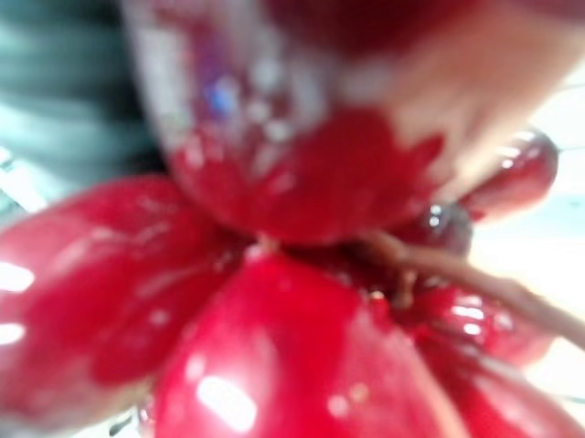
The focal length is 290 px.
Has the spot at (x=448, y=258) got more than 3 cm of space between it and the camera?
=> Yes
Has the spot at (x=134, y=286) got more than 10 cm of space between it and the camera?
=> No
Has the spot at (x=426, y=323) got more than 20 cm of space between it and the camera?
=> No
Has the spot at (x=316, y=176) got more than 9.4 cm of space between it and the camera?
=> No
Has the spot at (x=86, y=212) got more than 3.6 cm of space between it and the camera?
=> Yes
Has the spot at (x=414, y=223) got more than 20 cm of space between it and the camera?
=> No
